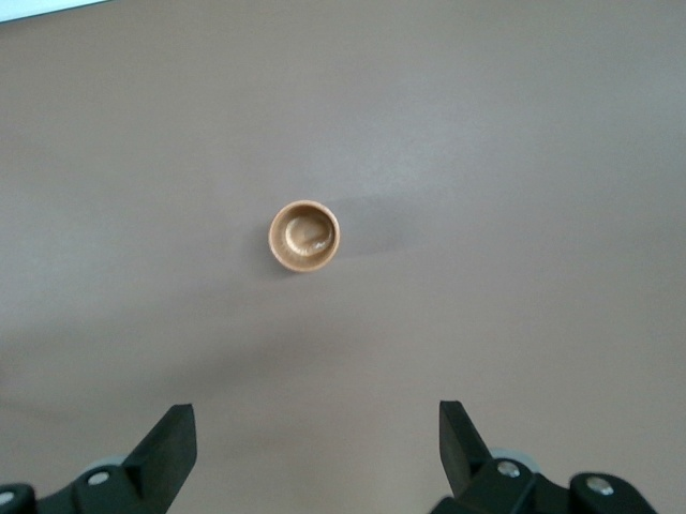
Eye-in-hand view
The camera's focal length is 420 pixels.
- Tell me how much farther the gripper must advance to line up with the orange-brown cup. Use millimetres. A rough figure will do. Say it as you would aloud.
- Four hundred twenty-seven millimetres
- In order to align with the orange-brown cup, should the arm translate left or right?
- Left
